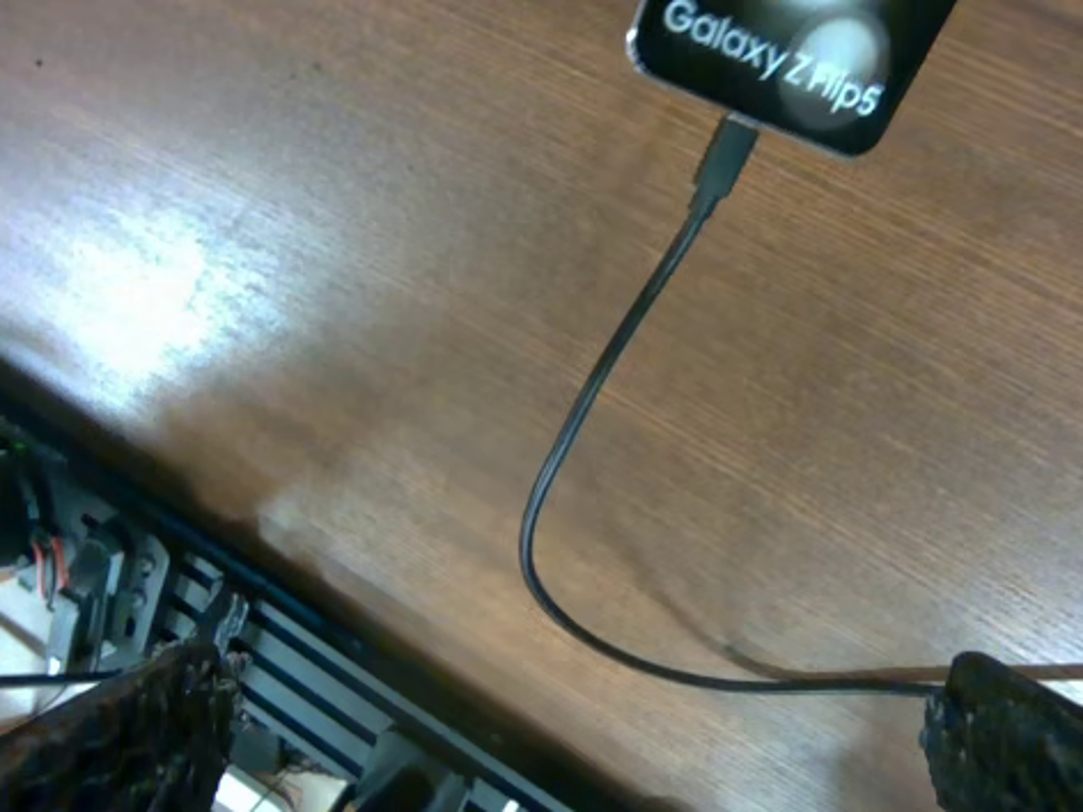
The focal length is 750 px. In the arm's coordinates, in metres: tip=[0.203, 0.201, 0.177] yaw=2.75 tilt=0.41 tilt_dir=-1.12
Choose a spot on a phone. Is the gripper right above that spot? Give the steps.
Phone: pixel (804, 65)
Where the gripper would land: (750, 428)
Error right in the image ≈ 0.018 m
Error up in the image ≈ 0.100 m
Image right, in the arm's axes = (cos(yaw), sin(yaw)) = (cos(2.75), sin(2.75)) = (-0.924, 0.382)
Image up, in the arm's axes = (-sin(yaw), cos(yaw)) = (-0.382, -0.924)
Move = error right × image right + error up × image up = 0.018 × (-0.924, 0.382) + 0.100 × (-0.382, -0.924) = (-0.055, -0.086) m
Goal = tip + move = (0.203, 0.201) + (-0.055, -0.086) = (0.148, 0.115) m
Length of the move = √((-0.055)² + (-0.086)²) = 0.102 m
Lined up (within 0.02 m)? 0.102 ≥ 0.02, so no
